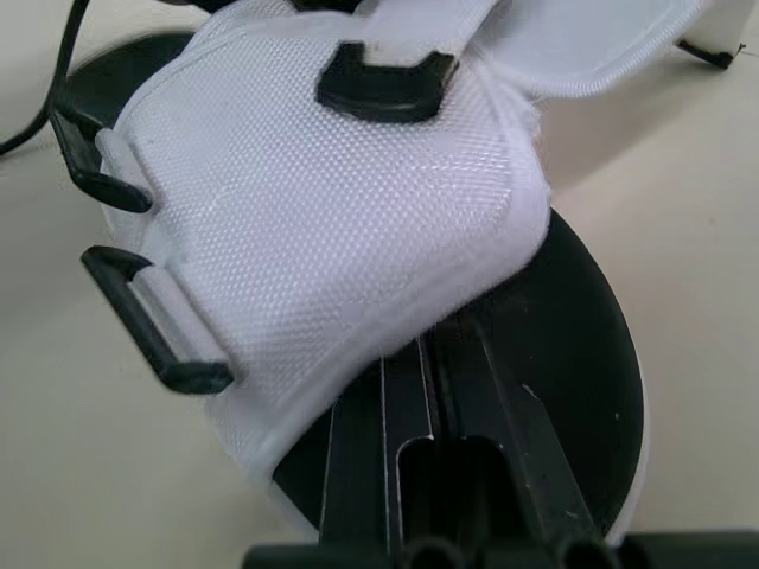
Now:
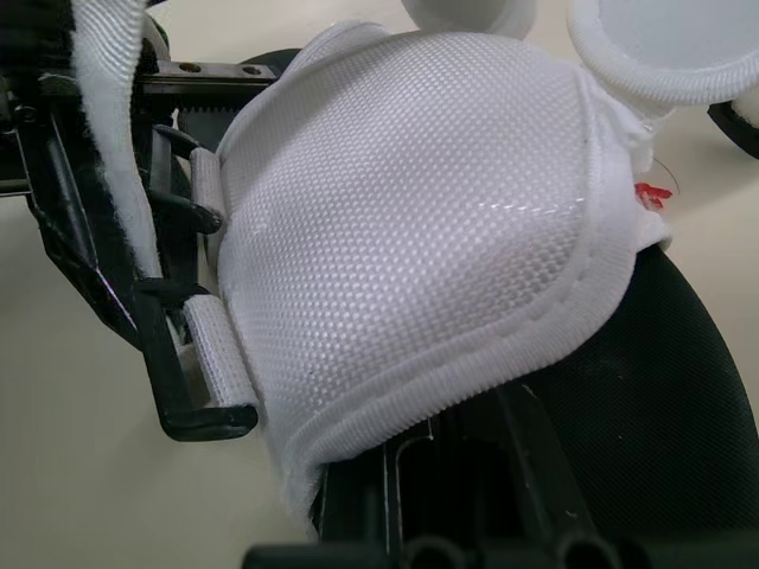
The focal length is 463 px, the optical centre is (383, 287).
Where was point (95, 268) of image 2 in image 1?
moved
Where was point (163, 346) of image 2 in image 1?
on the gripper
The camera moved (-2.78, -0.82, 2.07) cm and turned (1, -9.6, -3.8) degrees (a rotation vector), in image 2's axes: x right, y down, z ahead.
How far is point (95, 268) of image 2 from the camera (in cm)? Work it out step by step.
In image 1: it moved, so can't triangulate
Estimated depth: about 8.4 cm
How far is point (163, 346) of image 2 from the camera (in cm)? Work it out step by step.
In image 1: it moves with the camera, so can't triangulate
Estimated depth: about 8.1 cm
